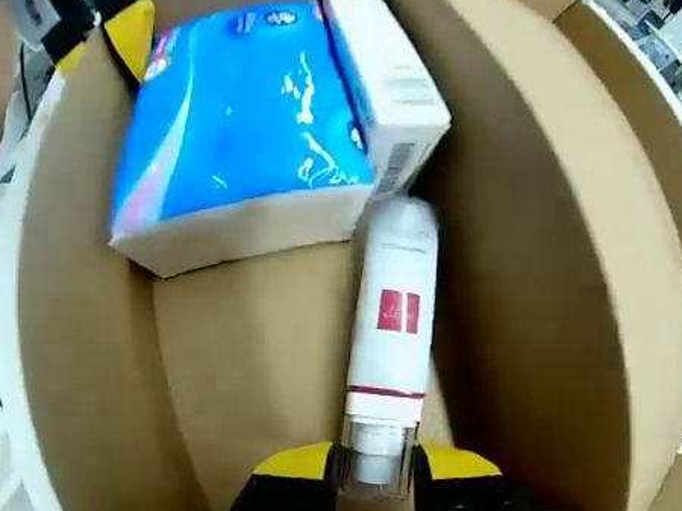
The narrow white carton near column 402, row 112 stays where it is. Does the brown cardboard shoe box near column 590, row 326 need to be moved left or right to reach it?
left
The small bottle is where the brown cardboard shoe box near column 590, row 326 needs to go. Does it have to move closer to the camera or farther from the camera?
farther
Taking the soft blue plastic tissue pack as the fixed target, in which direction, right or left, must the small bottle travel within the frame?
left
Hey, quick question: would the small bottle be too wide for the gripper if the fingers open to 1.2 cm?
yes
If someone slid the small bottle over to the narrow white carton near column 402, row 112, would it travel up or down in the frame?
up
